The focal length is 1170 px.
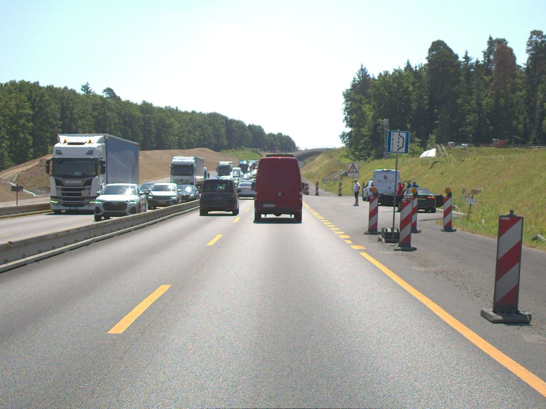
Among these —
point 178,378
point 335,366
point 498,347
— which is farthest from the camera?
point 498,347

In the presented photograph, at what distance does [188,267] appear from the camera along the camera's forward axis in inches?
854

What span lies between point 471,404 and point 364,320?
16.9 feet

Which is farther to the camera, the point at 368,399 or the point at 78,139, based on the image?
the point at 78,139

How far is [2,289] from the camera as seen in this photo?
17134mm

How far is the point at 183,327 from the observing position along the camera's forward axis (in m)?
12.8

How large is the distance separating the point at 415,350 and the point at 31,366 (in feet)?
11.8

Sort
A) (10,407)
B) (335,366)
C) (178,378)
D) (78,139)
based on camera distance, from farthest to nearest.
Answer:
1. (78,139)
2. (335,366)
3. (178,378)
4. (10,407)

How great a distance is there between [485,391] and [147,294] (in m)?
8.11

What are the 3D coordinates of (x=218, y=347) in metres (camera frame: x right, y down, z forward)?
(-0.52, 1.36, 11.18)

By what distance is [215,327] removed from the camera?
12765 mm

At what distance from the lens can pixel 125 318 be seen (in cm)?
1355

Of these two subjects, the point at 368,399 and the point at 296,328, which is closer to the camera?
the point at 368,399

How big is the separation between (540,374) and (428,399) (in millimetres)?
1664

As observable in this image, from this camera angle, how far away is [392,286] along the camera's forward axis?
712 inches

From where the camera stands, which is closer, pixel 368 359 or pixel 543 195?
pixel 368 359

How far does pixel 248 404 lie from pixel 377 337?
404 centimetres

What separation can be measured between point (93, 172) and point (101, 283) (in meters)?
41.3

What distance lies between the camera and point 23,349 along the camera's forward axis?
1103cm

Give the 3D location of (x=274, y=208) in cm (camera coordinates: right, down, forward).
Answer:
(6, 17, 4645)

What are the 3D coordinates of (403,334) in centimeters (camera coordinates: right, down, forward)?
(137, 136, 1229)

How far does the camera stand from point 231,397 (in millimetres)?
8519

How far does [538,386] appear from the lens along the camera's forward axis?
29.9 feet
